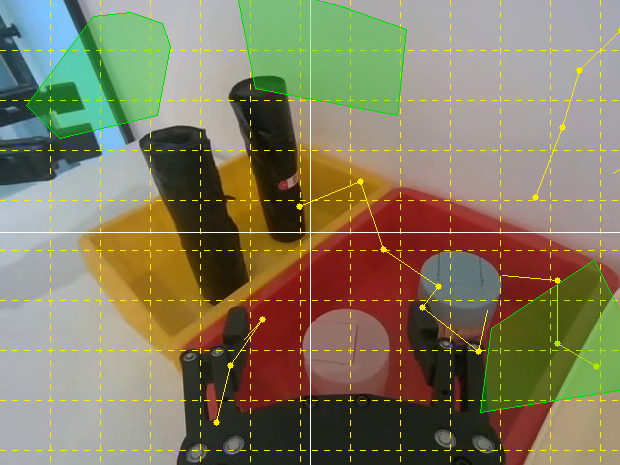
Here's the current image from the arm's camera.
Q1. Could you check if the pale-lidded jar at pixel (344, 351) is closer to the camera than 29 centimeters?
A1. yes

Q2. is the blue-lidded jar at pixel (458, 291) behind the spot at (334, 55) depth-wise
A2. no

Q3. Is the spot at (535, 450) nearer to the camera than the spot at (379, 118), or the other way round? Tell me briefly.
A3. Pretty sure it's the spot at (535, 450).

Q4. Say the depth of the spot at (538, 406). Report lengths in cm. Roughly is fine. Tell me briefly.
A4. Depth: 19 centimeters.

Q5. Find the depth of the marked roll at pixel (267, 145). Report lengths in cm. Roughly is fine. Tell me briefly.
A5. Maybe 33 centimeters.

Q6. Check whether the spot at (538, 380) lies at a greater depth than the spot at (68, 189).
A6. no

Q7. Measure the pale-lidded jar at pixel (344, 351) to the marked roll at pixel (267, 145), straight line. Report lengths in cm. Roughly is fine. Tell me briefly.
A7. Around 19 centimeters, point to point.

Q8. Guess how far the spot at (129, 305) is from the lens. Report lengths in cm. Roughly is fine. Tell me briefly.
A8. Close to 27 centimeters.

